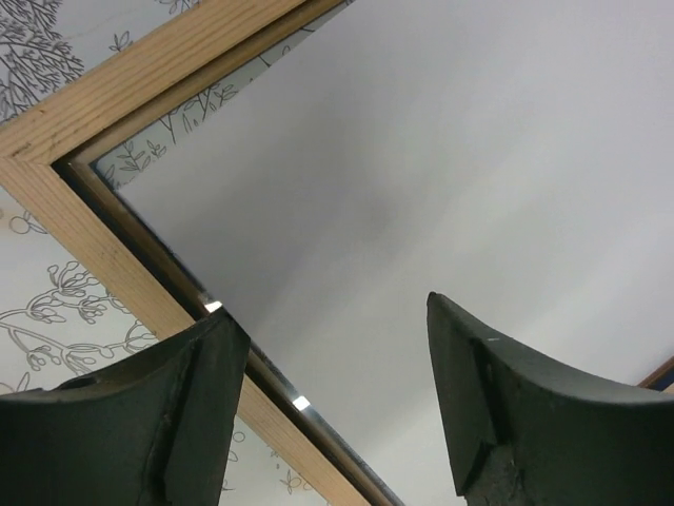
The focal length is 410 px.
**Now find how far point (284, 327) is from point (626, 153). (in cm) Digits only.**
20

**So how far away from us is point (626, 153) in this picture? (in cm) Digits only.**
22

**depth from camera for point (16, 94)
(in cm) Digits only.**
13

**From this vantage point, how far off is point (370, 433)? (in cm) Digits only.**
22

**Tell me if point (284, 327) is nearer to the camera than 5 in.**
No

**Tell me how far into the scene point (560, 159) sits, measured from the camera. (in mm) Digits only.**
209

